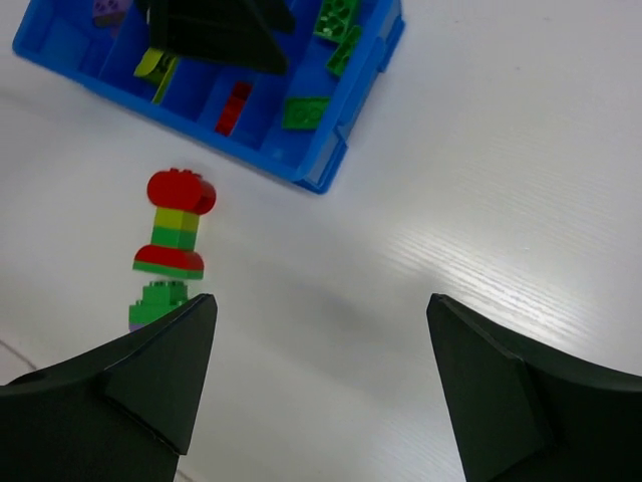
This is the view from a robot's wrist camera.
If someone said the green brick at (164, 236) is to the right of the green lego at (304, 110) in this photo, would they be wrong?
yes

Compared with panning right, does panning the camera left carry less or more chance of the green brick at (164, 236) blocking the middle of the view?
more

